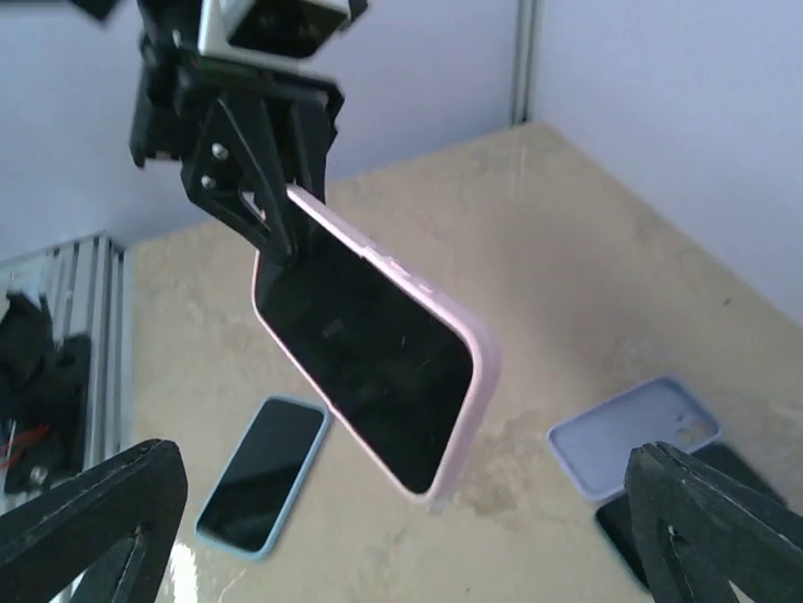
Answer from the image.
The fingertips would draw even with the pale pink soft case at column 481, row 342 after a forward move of 5.7 cm.
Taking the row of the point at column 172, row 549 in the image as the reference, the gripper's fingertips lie above it.
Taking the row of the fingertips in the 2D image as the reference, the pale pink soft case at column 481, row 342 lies above it.
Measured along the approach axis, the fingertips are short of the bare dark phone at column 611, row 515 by 21.8 cm.
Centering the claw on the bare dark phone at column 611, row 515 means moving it 17.2 cm right and 27.1 cm down.
